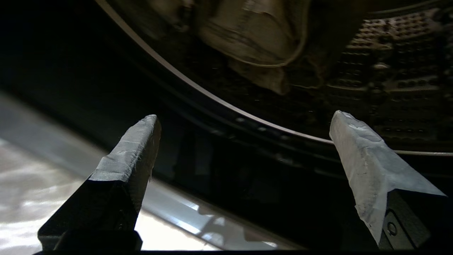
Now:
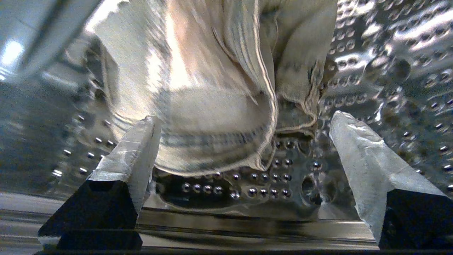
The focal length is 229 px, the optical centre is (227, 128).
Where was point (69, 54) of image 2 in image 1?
out of view
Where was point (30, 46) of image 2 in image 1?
out of view
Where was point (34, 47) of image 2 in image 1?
out of view
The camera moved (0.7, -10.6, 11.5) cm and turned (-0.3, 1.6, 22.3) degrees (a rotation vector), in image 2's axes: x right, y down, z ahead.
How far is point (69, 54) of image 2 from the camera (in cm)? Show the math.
Same point in image 1: out of view, so can't triangulate
Depth by eye ~ 23.0 cm
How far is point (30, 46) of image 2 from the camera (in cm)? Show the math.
Same point in image 1: out of view, so can't triangulate
Depth by eye ~ 19.4 cm
